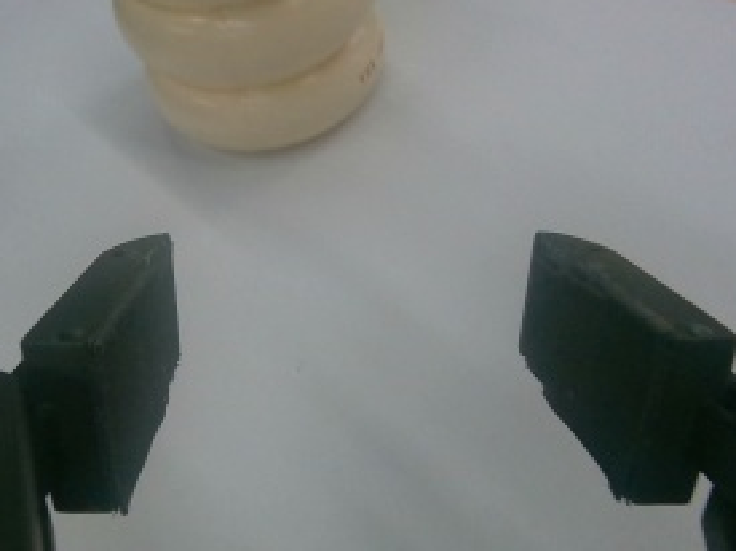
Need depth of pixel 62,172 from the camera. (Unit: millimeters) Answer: Maybe 244 mm.
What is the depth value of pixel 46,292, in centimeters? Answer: That's 21.0 cm.
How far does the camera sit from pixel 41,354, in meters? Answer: It's 0.065 m away.
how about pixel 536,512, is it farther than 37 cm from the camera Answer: no
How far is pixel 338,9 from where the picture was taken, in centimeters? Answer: I'd say 19.4 cm.
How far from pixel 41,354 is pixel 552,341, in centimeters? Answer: They're about 7.5 cm apart.
